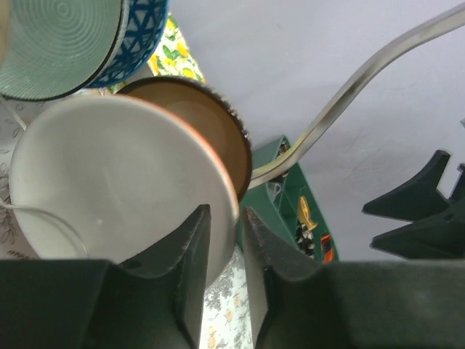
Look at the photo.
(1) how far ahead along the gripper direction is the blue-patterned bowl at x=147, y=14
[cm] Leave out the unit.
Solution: 9.4
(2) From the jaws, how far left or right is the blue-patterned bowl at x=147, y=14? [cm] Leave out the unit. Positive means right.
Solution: -4.5
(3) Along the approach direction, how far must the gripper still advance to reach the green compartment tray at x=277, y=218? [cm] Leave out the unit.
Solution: 11.4
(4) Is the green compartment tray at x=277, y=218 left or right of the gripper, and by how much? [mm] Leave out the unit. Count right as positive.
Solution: +66
